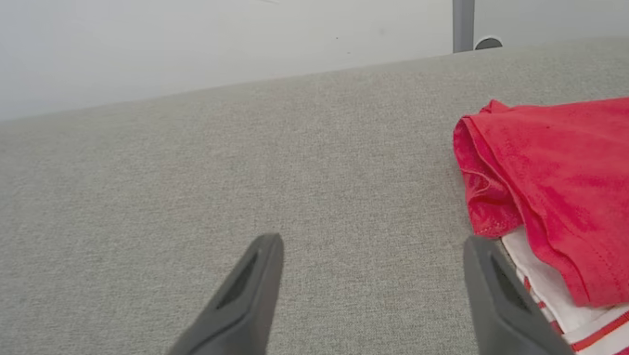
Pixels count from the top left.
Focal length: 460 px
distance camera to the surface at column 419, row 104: 37.9 centimeters.
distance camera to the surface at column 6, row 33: 67.9 centimeters.
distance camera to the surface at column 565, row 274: 20.8 centimeters.
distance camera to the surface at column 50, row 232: 34.0 centimeters.
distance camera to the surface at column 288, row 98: 43.8 centimeters.
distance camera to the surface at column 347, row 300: 25.1 centimeters.
